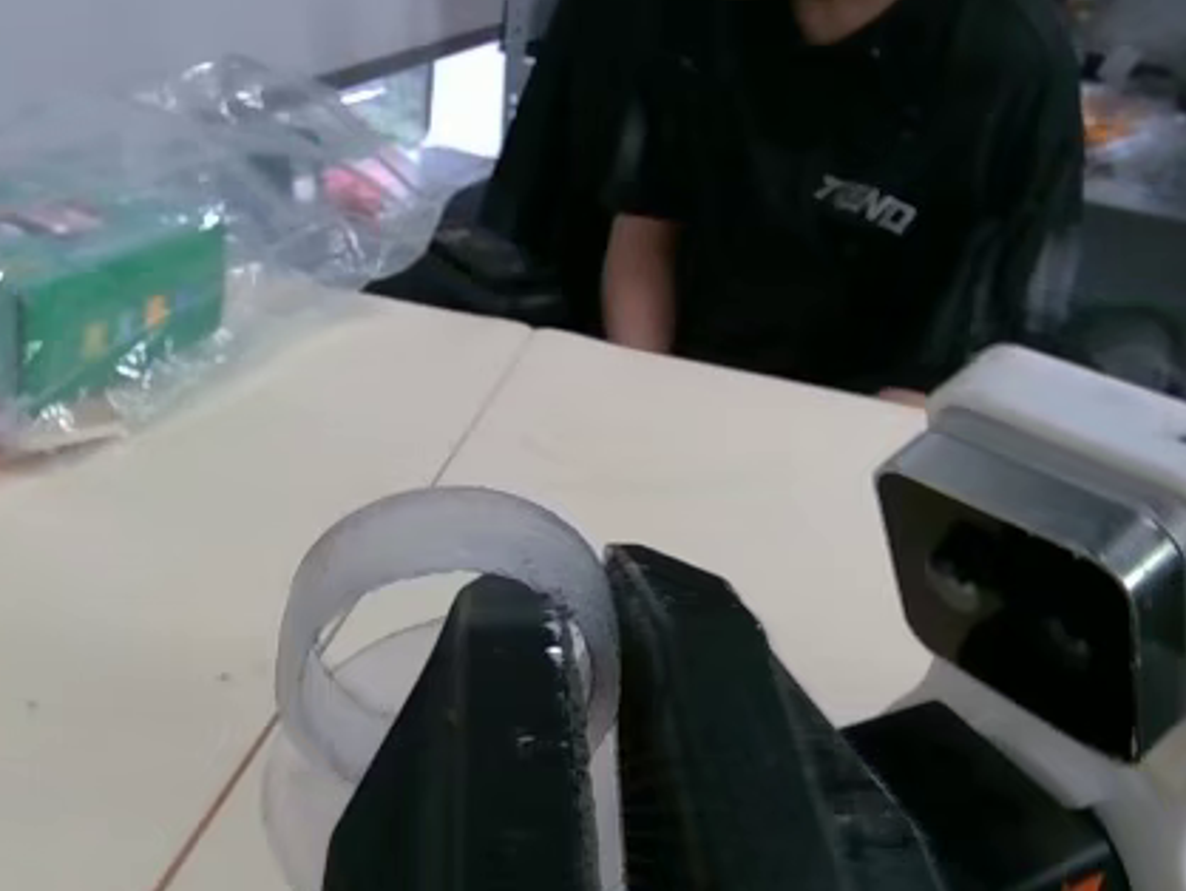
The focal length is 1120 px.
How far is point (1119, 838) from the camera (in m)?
0.17
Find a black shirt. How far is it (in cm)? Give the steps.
Pixel: (872, 188)
Endpoints: (672, 220), (1080, 120)
Apparent size = √((1080 − 672)² + (220 − 120)²) = 420 px
Real size ≈ 31.9 cm
Distance = focal length × real size / apparent size = 1120 × 31.9 / 420 = 85.1 cm
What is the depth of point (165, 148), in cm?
63.6
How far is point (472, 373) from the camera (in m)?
0.66
